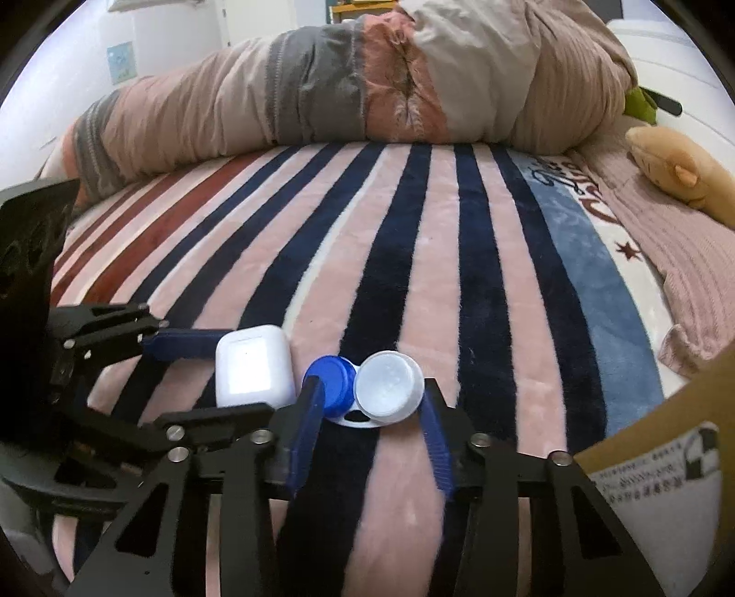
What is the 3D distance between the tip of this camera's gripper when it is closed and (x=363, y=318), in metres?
0.050

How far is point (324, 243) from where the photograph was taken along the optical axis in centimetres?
21.7

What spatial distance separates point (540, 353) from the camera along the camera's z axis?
5.55 inches

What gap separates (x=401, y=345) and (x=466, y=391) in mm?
43

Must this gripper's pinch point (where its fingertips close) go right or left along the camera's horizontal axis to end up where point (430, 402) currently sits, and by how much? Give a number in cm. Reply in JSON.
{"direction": "right", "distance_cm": 2.3}

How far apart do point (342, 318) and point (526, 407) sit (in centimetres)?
11.4

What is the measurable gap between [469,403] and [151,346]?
0.560ft

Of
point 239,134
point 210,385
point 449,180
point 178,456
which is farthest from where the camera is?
point 239,134

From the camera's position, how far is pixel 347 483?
10.7 centimetres

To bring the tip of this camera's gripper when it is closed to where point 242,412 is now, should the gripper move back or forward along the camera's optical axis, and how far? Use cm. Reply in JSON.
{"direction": "back", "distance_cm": 2.2}

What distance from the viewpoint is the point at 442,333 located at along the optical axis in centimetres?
15.5

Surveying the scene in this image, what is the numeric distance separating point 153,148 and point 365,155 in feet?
1.363

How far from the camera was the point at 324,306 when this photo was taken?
173 millimetres

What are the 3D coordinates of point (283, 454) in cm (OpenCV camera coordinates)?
(-2.5, 4.1, 7.3)

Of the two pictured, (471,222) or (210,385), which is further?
(471,222)

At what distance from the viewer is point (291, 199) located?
0.278 m

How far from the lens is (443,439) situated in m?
0.081

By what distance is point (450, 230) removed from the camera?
0.222m

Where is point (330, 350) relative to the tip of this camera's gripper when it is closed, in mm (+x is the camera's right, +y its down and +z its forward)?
(-21, -16, 23)

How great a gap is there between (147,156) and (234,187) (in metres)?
0.293

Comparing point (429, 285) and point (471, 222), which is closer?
point (429, 285)

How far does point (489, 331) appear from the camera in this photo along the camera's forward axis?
0.154 m

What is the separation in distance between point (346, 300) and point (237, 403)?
90 mm

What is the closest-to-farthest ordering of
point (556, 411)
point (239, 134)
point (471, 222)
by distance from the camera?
1. point (556, 411)
2. point (471, 222)
3. point (239, 134)

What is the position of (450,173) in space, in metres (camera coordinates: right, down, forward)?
(0.102, -0.172, 0.307)

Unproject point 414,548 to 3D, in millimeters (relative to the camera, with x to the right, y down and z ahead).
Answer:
(19, 97, 85)

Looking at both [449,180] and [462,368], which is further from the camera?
[449,180]
